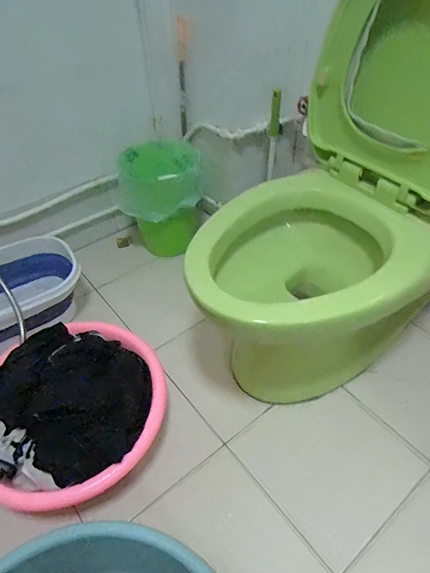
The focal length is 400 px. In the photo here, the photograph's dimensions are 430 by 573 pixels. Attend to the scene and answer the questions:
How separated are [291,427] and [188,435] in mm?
226

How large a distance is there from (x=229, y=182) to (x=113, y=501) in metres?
0.858

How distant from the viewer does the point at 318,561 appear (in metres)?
0.698

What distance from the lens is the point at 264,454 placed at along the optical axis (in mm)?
837

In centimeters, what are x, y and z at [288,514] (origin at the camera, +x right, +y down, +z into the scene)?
(14.0, 43.5, 76.3)

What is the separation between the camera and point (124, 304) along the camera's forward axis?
119.2 cm

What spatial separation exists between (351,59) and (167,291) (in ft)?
2.480

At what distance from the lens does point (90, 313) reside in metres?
1.173

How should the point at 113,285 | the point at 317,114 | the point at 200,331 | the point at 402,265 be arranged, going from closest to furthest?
the point at 402,265, the point at 317,114, the point at 200,331, the point at 113,285

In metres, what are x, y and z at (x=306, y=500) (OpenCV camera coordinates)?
(0.178, 0.416, 0.779)

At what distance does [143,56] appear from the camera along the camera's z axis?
1061mm

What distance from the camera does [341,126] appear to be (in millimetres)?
805

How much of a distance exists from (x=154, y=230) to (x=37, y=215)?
0.356 metres

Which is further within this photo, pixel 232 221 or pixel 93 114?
pixel 93 114

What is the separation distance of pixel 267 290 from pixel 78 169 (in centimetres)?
68.3

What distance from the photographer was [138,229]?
1334 millimetres

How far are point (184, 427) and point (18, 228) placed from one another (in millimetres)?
772

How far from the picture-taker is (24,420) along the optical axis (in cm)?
73.2

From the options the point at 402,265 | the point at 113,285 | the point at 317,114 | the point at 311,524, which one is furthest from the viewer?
the point at 113,285

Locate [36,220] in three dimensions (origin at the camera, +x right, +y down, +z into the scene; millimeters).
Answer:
(-536, -199, 1204)

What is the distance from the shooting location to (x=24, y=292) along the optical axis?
113.0cm

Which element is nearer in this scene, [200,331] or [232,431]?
[232,431]

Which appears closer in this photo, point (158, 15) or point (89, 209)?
point (158, 15)
